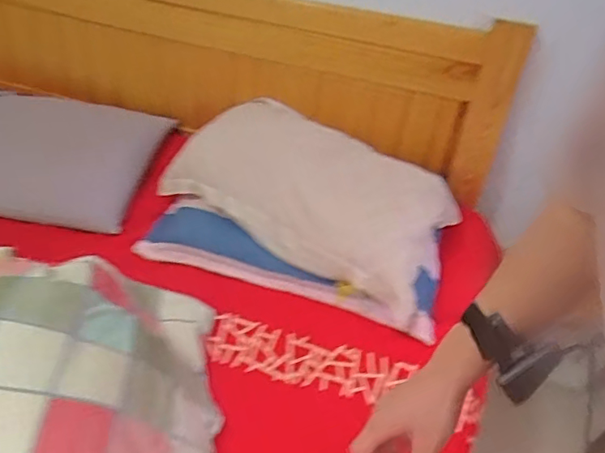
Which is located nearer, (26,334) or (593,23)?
(26,334)

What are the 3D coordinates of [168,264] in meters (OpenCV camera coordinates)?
(-0.326, 0.092, 1.275)

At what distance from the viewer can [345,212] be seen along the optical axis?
3.862ft

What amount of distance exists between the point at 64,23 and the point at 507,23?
121.2 centimetres

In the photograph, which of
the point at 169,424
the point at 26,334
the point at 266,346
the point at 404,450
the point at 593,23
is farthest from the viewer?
the point at 593,23

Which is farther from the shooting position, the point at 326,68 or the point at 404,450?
the point at 326,68

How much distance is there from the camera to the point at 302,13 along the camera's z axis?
1333mm

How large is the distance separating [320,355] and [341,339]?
6.0cm

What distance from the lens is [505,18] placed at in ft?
4.03

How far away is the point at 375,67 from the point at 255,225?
52.9cm

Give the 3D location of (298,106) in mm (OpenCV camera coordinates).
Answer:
(-11, -363, 1578)

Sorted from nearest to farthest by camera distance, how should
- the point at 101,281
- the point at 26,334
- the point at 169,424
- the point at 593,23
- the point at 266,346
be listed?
1. the point at 26,334
2. the point at 169,424
3. the point at 101,281
4. the point at 266,346
5. the point at 593,23

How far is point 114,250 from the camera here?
1.36 m

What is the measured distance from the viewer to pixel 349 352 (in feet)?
3.70

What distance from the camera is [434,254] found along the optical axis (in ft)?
4.00

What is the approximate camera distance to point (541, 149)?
1410 millimetres

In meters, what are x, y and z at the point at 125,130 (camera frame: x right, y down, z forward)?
(-0.528, -0.288, 1.560)

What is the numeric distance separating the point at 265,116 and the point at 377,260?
1.641 ft

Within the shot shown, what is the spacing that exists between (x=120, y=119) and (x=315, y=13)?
25.51 inches

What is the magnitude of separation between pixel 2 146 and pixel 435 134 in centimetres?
120.1

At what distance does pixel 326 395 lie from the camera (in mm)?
1058

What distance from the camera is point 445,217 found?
1284 millimetres
